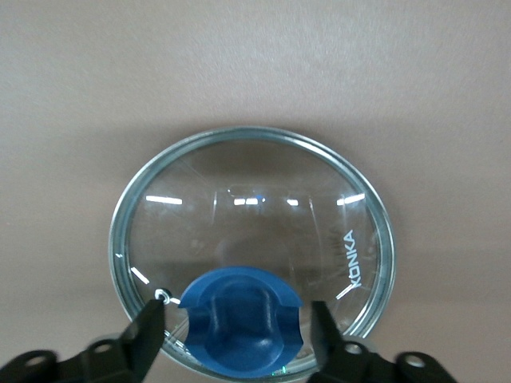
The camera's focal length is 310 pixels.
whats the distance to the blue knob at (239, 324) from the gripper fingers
1.6 centimetres.
